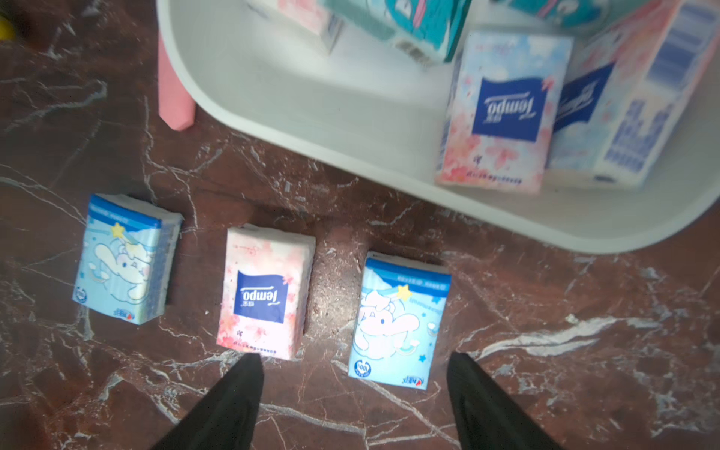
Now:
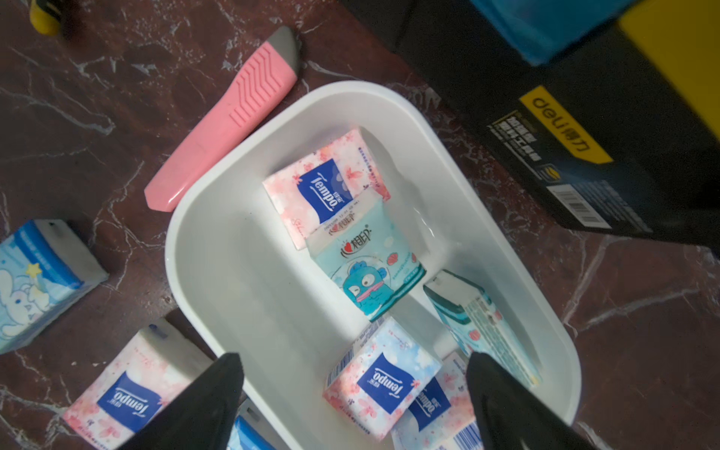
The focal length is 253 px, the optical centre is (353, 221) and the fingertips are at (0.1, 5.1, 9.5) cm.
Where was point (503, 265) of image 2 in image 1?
out of view
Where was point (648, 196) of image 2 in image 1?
out of view
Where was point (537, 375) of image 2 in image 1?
out of view
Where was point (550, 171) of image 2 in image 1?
out of view
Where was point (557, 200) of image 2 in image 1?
out of view
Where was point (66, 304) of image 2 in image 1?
[164, 255]
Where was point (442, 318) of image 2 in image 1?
[528, 11]
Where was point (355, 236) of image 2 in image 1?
out of view
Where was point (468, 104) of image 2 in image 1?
out of view
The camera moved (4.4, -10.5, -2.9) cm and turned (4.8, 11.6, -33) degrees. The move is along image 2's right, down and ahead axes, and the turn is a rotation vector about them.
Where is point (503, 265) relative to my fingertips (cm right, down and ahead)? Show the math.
In image 1: out of view, so can't triangulate
Depth by eye ≈ 15.4 cm
Right of the camera ≈ 9.1 cm
Down from the camera ≈ 2.5 cm
From the fingertips = (right, down, depth) - fingertips = (9.1, 2.5, 15.4) - (0.1, 5.1, 9.5) = (9.0, -2.6, 5.9) cm
Between the fingers? no
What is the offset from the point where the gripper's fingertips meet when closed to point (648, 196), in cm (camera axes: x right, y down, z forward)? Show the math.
In image 1: out of view, so can't triangulate
Depth by eye ≈ 13.1 cm
Right of the camera = (x - centre x) × depth / focal length = (648 - 353) × 13.1 / 253 = 15.3 cm
Down from the camera = (y - centre y) × depth / focal length = (196 - 221) × 13.1 / 253 = -1.3 cm
From the fingertips = (right, down, depth) - fingertips = (15.3, -1.3, 13.1) - (0.1, 5.1, 9.5) = (15.2, -6.4, 3.6) cm
Between the fingers? no
